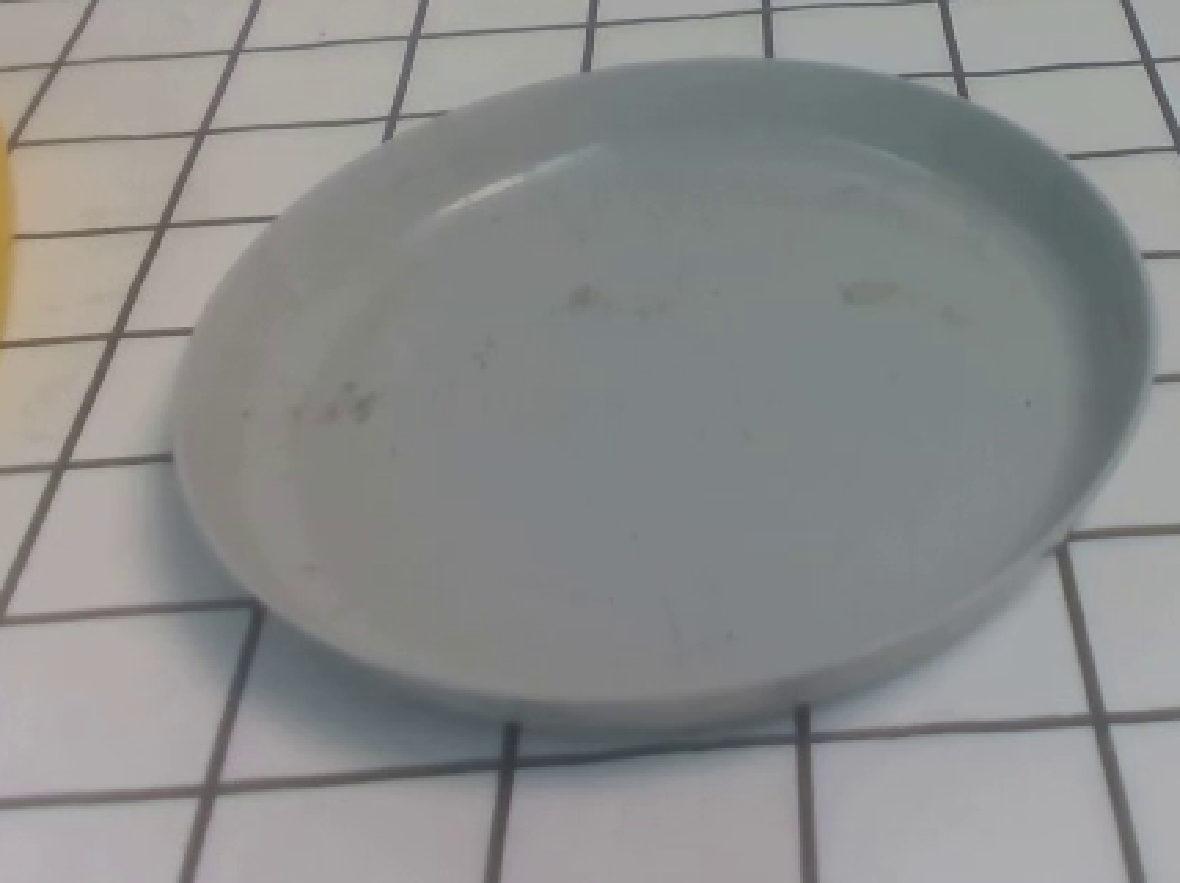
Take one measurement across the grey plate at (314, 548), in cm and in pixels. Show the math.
Real size ≈ 18.5 cm
Edge pixels: (191, 512), (1148, 281)
Size in the image = √((1148 − 191)² + (512 − 281)²) = 984 px
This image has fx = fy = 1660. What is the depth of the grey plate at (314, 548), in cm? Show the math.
Depth = focal length × real size / size in the image = 1660 × 18.5 / 984 = 31.2 cm
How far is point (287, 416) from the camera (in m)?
0.335
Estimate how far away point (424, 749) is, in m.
0.272
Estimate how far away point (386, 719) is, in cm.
27.7
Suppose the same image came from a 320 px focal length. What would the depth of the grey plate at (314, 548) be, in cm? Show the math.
Depth = focal length × real size / size in the image = 320 × 18.5 / 984 = 6.0 cm
